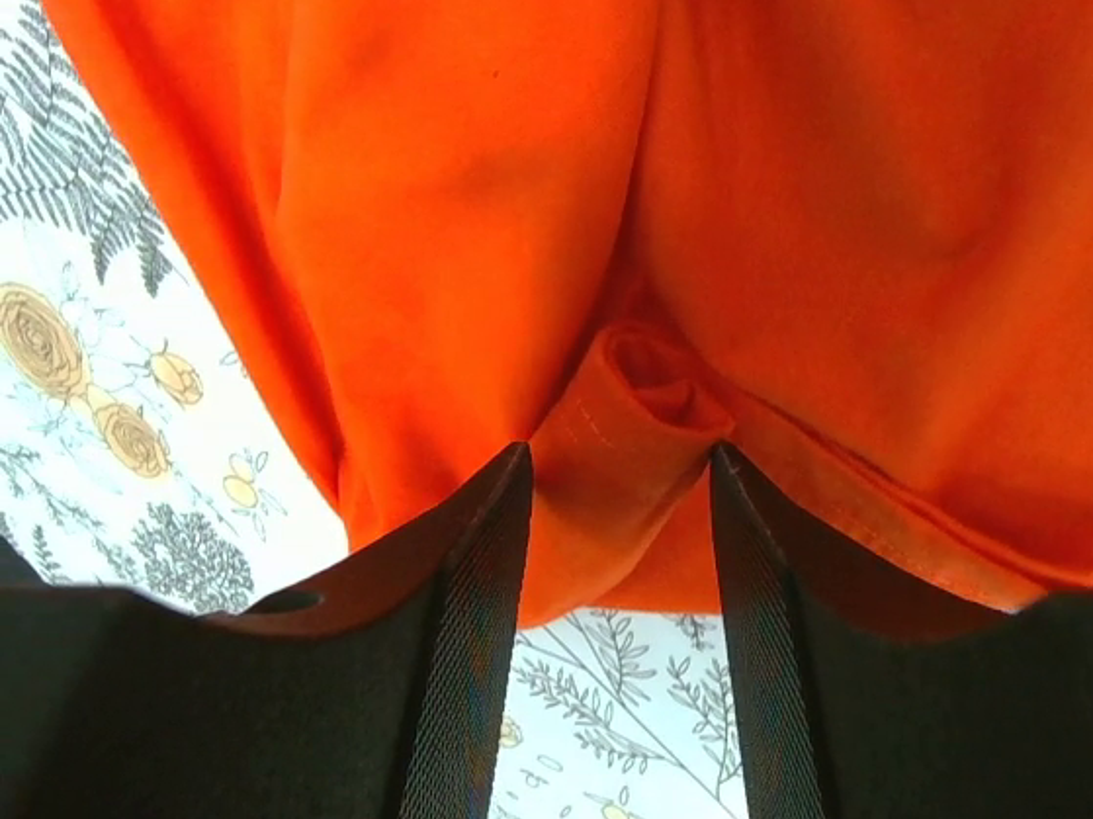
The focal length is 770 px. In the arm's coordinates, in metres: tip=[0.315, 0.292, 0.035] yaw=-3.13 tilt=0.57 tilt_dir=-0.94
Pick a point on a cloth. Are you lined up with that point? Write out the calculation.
Cloth: pixel (845, 180)
Going straight down, the gripper lands at: (619, 459)
Offset right in the image ≈ 0.036 m
Offset up in the image ≈ 0.055 m
Image right, in the arm's axes = (cos(yaw), sin(yaw)) = (cos(-3.13), sin(-3.13)) = (-1.000, -0.012)
Image up, in the arm's axes = (-sin(yaw), cos(yaw)) = (0.012, -1.000)
Move = offset right × image right + offset up × image up = 0.036 × (-1.000, -0.012) + 0.055 × (0.012, -1.000) = (-0.035, -0.055) m
New position = tip + move = (0.315, 0.292) + (-0.035, -0.055) = (0.280, 0.237) m
Distance to move = √((-0.035)² + (-0.055)²) = 0.065 m
Lined up (within 0.02 m)? 0.065 ≥ 0.02, so no
